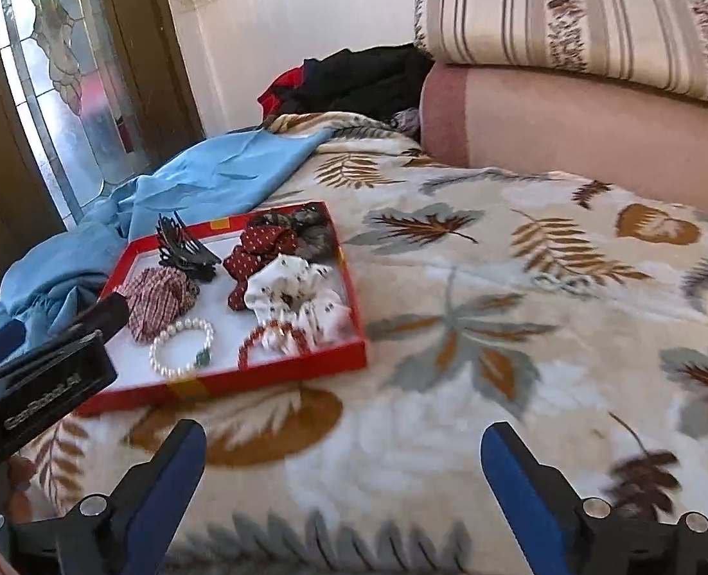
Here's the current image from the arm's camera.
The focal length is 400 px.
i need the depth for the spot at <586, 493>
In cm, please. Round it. Looks like 18 cm.
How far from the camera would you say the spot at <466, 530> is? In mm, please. Somewhere near 182 mm.
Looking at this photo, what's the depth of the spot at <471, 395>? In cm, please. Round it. It's about 26 cm away.
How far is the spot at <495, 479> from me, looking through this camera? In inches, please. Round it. Looks like 4 in.
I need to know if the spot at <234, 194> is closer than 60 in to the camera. yes
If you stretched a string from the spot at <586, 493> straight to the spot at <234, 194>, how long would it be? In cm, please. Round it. Roughly 62 cm in a straight line.
